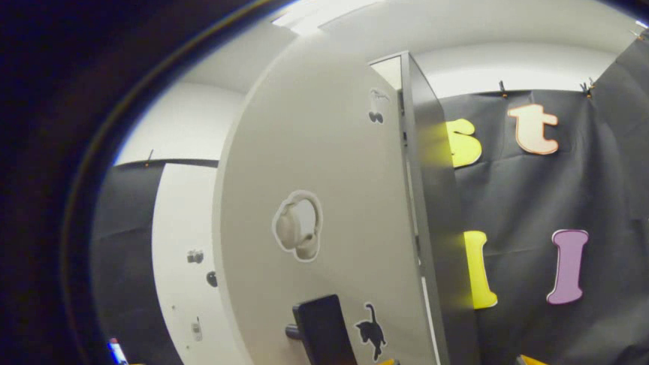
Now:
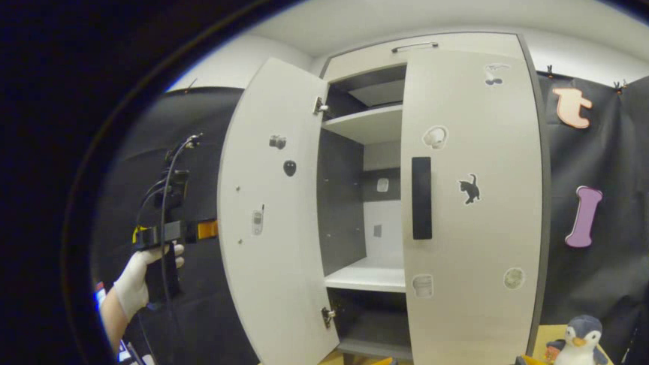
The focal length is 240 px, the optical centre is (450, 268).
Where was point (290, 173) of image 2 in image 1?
[213, 283]
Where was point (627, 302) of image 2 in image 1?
[634, 350]
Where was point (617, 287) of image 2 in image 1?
[620, 338]
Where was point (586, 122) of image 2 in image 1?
[553, 144]
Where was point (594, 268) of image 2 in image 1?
[589, 319]
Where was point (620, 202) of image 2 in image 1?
[612, 237]
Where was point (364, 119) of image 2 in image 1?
hidden
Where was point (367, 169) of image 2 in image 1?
hidden
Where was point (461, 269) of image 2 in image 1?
out of view
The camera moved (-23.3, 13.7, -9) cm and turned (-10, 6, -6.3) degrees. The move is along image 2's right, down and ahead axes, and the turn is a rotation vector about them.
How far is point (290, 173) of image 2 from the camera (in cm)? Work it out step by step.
Same point in image 1: (213, 283)
Lens distortion: too large to triangulate
Depth by eye ≈ 36.0 cm
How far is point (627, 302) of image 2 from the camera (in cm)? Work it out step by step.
Same point in image 1: (634, 350)
Lens distortion: too large to triangulate
Depth by eye ≈ 91.0 cm
